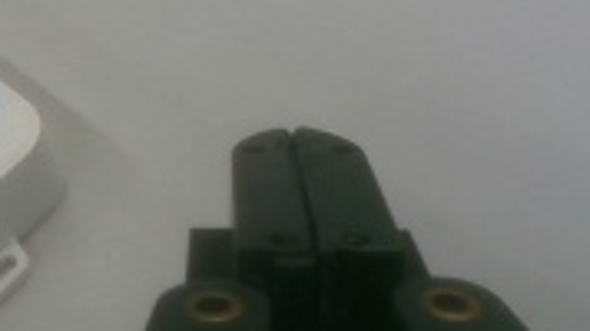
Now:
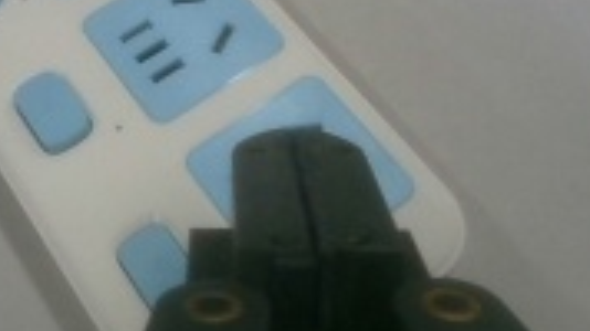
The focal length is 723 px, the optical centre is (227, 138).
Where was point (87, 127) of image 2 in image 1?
out of view
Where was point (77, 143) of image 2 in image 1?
out of view
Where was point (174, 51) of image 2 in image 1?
out of view
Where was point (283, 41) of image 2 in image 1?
out of view
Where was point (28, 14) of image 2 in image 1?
out of view
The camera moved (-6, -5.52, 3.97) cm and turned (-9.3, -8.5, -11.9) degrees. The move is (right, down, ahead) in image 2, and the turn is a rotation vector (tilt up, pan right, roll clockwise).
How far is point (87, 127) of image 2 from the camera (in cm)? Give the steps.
Same point in image 1: out of view, so can't triangulate
Depth by eye ≈ 14.7 cm
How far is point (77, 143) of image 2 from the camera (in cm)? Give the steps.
Same point in image 1: out of view, so can't triangulate
Depth by eye ≈ 14.7 cm
